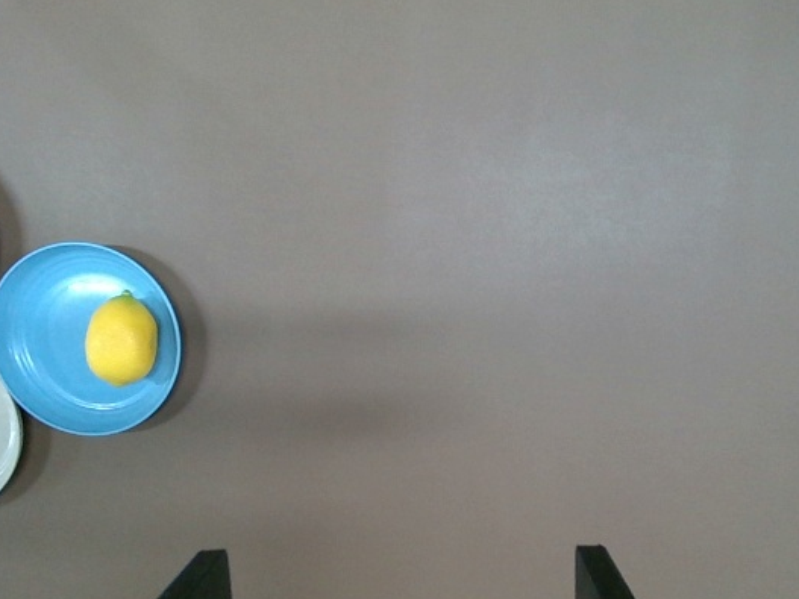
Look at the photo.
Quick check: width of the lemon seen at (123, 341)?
around 7.6 cm
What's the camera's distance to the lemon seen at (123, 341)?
around 55.1 cm
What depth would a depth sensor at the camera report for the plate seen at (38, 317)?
around 60.1 cm
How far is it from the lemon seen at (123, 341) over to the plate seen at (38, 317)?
around 12.9 cm
